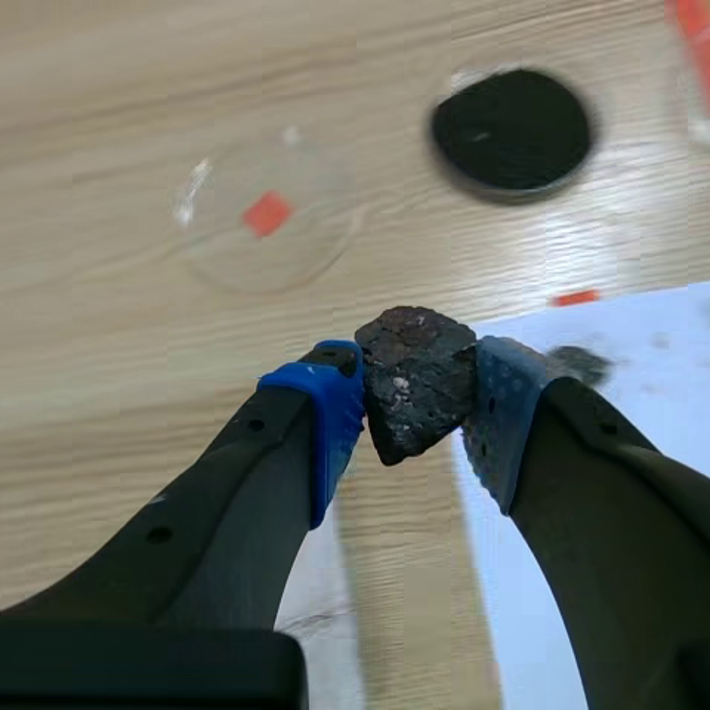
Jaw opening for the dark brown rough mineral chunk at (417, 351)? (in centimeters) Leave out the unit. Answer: 2.4
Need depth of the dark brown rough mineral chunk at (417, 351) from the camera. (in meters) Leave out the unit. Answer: 0.126
